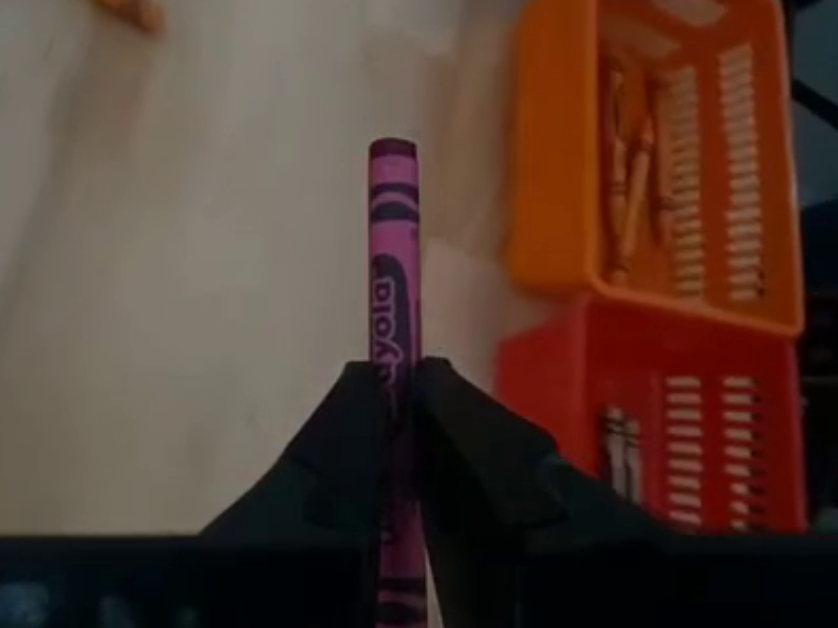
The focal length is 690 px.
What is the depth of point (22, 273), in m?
0.206
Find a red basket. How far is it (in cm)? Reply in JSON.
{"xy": [697, 377], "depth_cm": 29.0}
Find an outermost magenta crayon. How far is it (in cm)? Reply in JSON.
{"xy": [394, 170], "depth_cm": 11.3}
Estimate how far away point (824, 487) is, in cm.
31.9
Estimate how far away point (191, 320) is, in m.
0.226
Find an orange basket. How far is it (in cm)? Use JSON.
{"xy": [635, 1], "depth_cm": 30.0}
